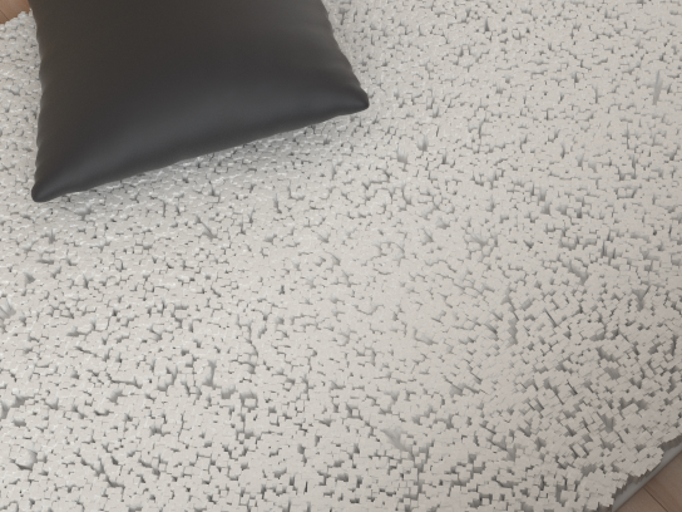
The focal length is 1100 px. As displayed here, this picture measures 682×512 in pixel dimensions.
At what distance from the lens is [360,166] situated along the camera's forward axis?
1875 mm

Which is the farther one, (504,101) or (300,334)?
(504,101)

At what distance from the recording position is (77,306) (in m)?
1.77

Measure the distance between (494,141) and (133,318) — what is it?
665 millimetres

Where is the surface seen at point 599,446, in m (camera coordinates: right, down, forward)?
(0.36, 0.26, 1.59)

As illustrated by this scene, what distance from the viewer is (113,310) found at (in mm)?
1774

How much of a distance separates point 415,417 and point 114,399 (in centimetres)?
45

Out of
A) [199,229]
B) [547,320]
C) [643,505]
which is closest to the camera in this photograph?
[643,505]

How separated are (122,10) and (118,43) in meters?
0.07

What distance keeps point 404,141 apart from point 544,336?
0.42m

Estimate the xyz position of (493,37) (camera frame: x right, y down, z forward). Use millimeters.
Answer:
(280, -398, 1995)

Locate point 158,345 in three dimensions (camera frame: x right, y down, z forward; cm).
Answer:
(-28, 14, 173)

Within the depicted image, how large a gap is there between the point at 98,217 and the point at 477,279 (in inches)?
25.1

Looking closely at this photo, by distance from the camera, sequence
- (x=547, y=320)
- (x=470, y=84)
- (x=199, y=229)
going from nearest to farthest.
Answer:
(x=547, y=320) < (x=199, y=229) < (x=470, y=84)

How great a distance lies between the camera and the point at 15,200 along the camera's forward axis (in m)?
1.89

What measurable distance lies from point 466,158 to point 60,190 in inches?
26.7

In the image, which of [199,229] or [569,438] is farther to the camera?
[199,229]

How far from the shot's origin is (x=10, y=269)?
1.83m

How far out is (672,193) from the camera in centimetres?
179

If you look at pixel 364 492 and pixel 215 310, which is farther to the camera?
pixel 215 310

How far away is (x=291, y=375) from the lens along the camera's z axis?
1683mm

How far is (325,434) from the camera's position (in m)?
1.63

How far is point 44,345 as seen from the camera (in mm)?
1740
